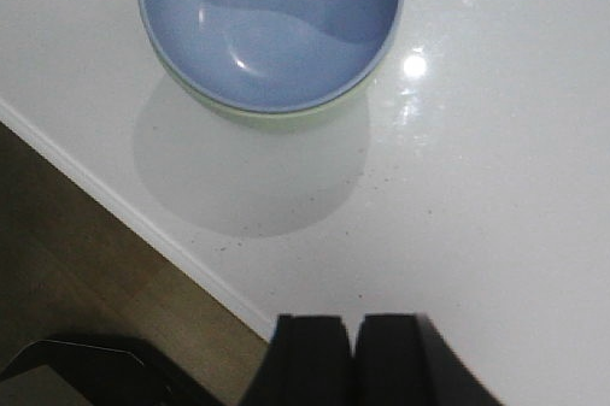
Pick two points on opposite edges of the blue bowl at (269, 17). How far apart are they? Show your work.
True size ~ 12.9 cm
Edge pixels: (142, 19), (397, 19)
Apparent size = 397 - 142 = 255 px
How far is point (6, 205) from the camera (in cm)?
115.1
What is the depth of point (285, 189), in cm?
34.7
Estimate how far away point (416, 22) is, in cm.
38.9
